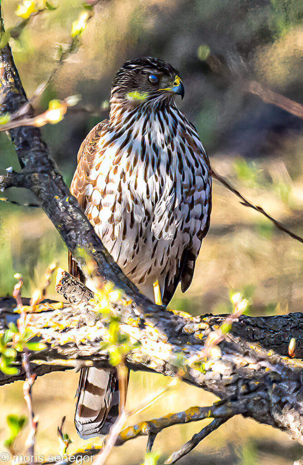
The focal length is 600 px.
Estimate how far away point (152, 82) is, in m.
0.844
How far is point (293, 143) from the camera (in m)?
0.983
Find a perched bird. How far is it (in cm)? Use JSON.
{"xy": [142, 202], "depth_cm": 83.4}
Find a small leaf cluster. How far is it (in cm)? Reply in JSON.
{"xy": [117, 343], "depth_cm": 68.3}
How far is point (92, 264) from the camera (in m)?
0.702
